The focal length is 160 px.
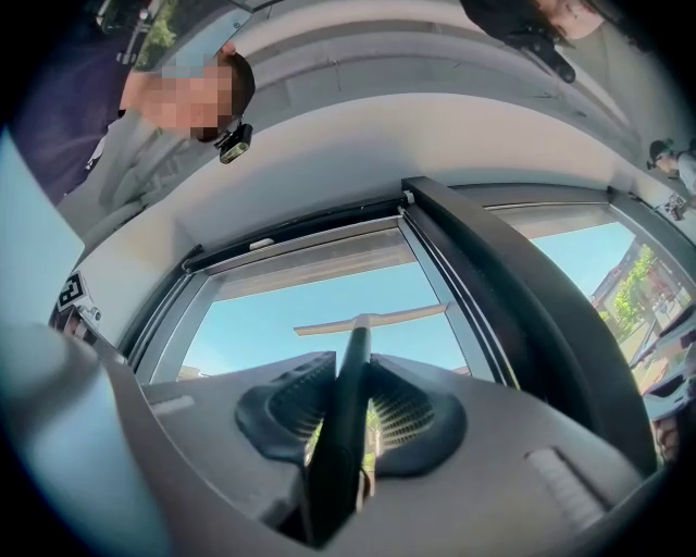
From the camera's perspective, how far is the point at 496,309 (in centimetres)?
14.5

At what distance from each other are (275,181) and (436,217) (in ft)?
1.506

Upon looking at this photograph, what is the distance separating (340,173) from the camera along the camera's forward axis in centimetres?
43.8

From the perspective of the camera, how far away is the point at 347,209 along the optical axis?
0.385 meters

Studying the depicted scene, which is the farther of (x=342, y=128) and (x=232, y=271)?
(x=232, y=271)

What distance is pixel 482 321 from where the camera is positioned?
15.0 centimetres

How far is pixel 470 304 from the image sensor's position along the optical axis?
0.171 m

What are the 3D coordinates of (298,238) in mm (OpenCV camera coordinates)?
(-138, -98, 409)

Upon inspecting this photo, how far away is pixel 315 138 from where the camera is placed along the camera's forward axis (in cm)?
36.9

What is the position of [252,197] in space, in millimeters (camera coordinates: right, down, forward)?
(-324, -259, 464)

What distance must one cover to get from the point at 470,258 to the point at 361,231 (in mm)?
318

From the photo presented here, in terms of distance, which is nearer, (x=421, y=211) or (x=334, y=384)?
(x=334, y=384)

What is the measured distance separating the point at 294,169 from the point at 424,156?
0.386 m

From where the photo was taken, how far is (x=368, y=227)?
0.464 meters

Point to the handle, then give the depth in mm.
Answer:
(346, 413), 74 mm

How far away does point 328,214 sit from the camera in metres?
0.391

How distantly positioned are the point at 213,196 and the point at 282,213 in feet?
0.863

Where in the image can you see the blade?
(370, 321)
